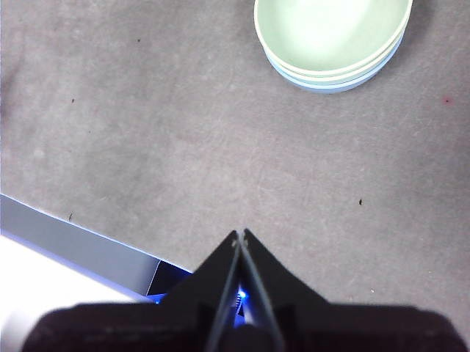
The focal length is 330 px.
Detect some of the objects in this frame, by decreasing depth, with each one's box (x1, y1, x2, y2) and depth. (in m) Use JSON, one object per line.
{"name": "light green bowl", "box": [254, 0, 413, 77], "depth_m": 0.380}
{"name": "blue bowl", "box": [265, 35, 402, 94], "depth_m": 0.336}

